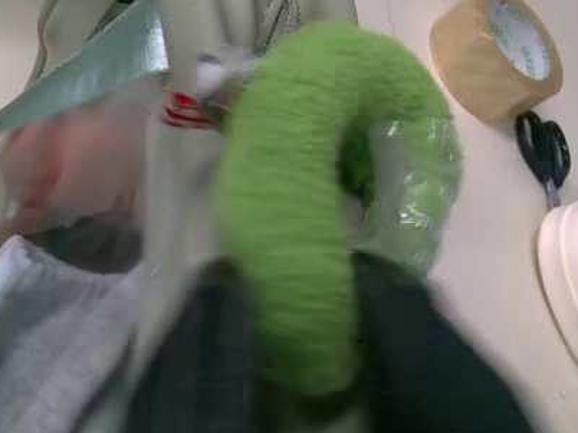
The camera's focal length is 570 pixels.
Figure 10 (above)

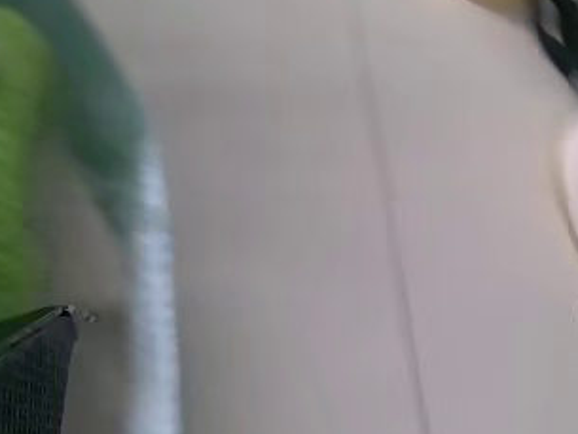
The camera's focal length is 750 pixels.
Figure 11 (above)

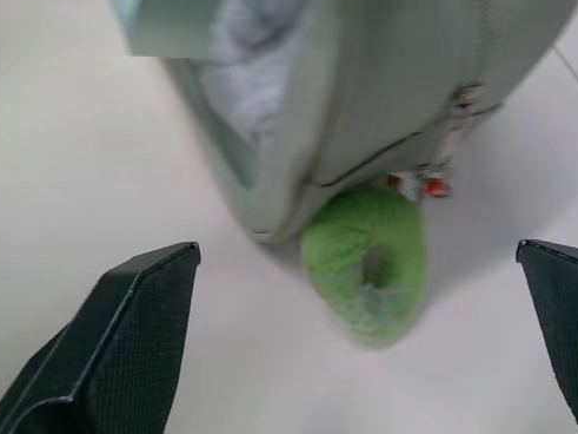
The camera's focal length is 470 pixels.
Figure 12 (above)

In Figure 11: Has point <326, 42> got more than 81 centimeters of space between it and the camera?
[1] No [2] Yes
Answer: [1]
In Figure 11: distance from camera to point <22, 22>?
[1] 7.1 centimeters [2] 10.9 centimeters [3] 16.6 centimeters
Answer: [3]
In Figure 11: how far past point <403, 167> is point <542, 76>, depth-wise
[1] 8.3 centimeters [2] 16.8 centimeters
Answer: [1]
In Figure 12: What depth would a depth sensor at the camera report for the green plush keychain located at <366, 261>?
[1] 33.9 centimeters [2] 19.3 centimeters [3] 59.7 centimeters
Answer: [2]
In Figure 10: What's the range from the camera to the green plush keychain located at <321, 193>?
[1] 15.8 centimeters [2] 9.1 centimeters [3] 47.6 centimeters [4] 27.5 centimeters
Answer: [2]
